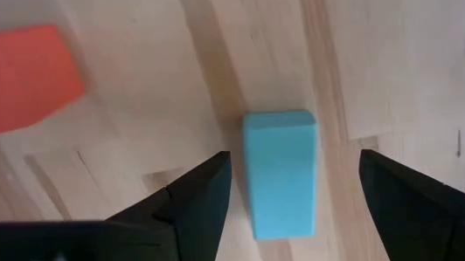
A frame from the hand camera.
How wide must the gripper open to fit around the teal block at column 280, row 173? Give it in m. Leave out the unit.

0.030

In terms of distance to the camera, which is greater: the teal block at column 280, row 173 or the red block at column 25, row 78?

teal block

